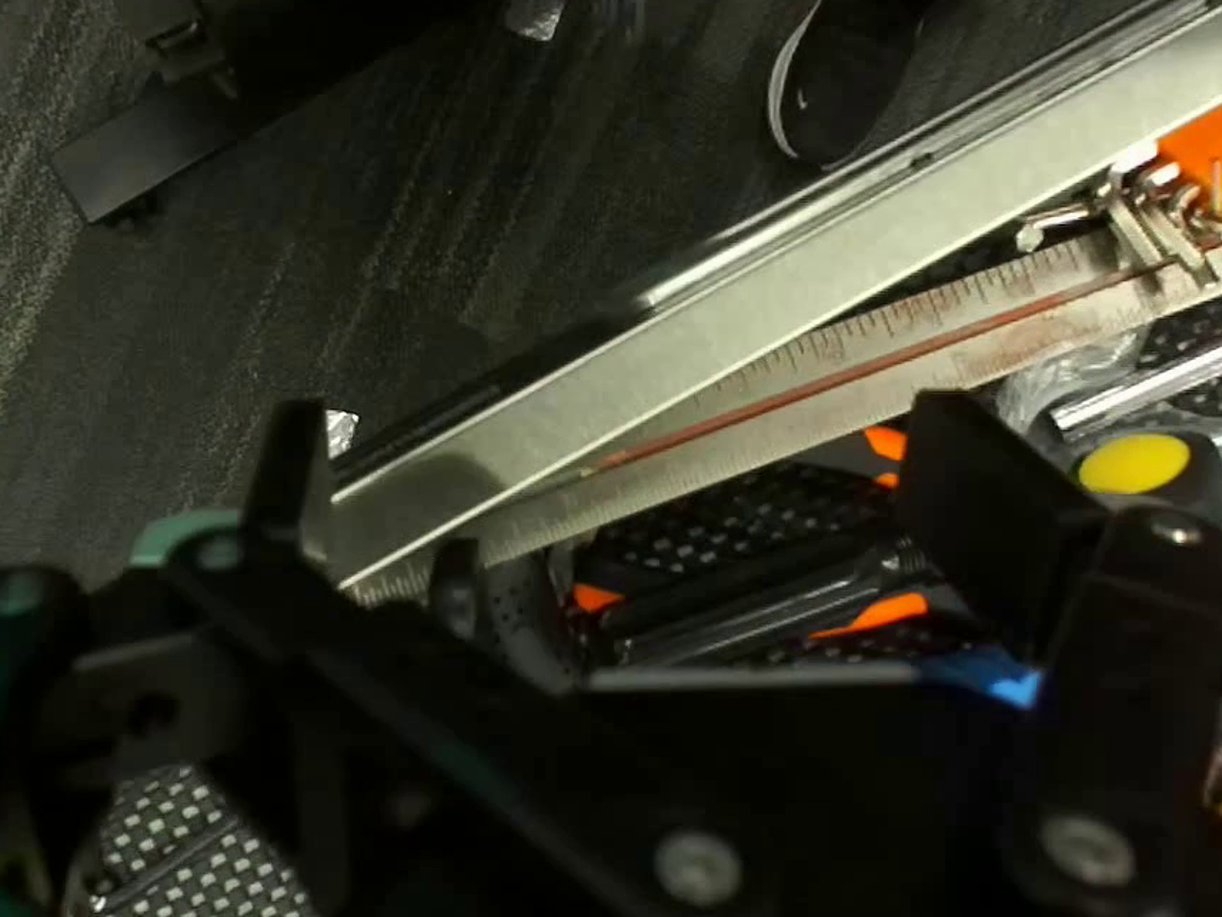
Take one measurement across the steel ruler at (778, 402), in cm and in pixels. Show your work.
True size ≈ 16.4 cm
Endpoints: (509, 502), (1134, 270)
Size in pixels = √((1134 − 509)² + (502 − 270)²) = 667 px
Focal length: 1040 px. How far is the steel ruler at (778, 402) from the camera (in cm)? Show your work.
Distance = focal length × true size ÷ size in pixels = 1040 × 16.4 ÷ 667 = 25.6 cm
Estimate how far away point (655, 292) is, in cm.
22.0
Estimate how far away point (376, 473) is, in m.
0.20
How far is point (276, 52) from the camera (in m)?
0.94
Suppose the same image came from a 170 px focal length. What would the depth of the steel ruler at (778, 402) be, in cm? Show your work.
Distance = focal length × true size ÷ size in pixels = 170 × 16.4 ÷ 667 = 4.2 cm
